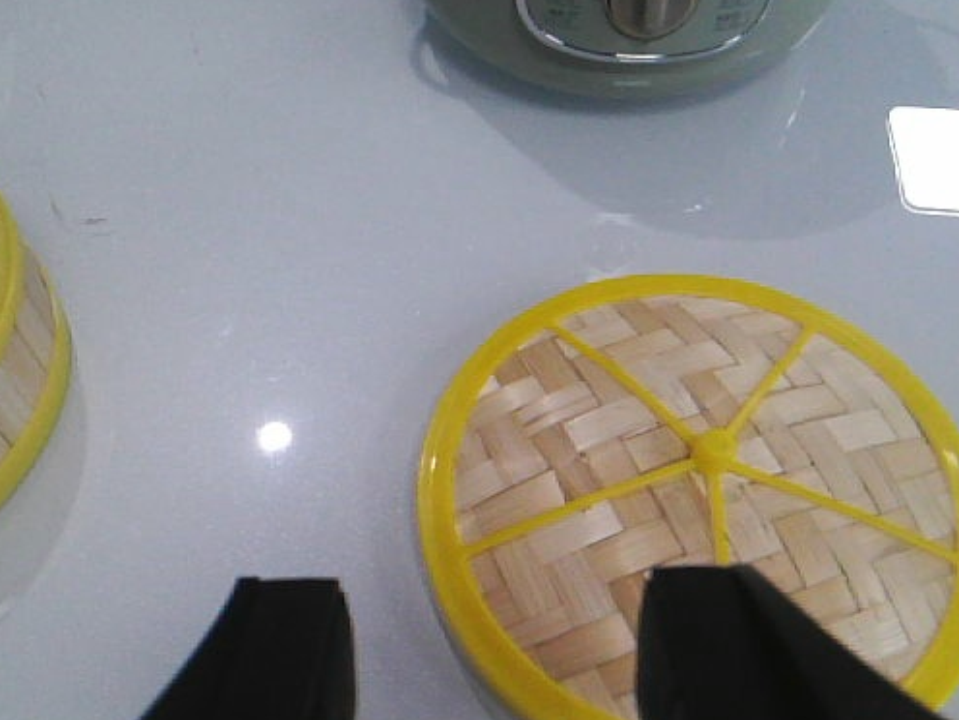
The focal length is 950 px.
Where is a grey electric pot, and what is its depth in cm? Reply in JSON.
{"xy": [646, 0], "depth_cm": 43.4}
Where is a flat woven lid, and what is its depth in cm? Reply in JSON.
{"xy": [702, 502], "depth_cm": 34.8}
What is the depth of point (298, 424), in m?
0.409
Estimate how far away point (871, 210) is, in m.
0.482
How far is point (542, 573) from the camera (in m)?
0.343
